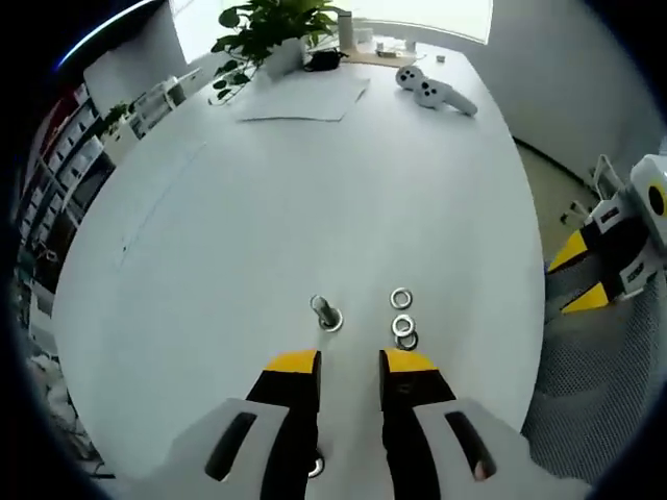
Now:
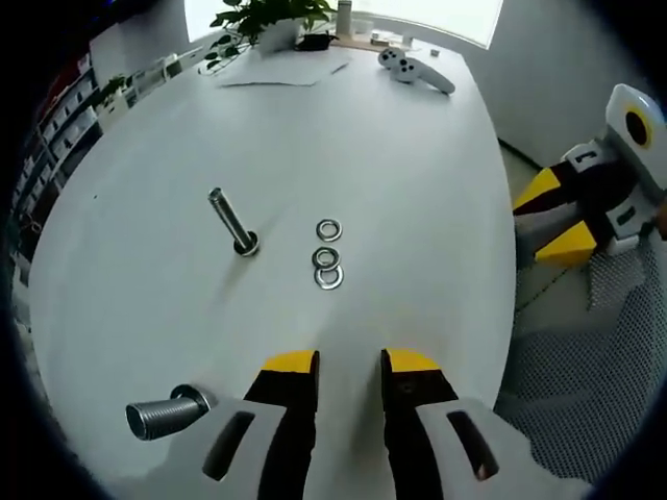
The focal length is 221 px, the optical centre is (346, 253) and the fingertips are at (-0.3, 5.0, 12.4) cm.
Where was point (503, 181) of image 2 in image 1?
[529, 201]
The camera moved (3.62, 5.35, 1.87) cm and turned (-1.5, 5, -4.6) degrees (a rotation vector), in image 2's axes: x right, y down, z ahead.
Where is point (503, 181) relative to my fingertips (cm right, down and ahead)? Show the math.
In image 1: (529, 201)
Lens distortion: too large to triangulate
Depth ≈ 20.8 cm
Right of the camera ≈ 19.2 cm
Down from the camera ≈ -8.8 cm
From the fingertips = (right, down, depth) − fingertips = (19.2, -8.8, 20.8) − (-0.3, 5.0, 12.4) = (19.5, -13.8, 8.4) cm
Is that point where the fingertips would close? no
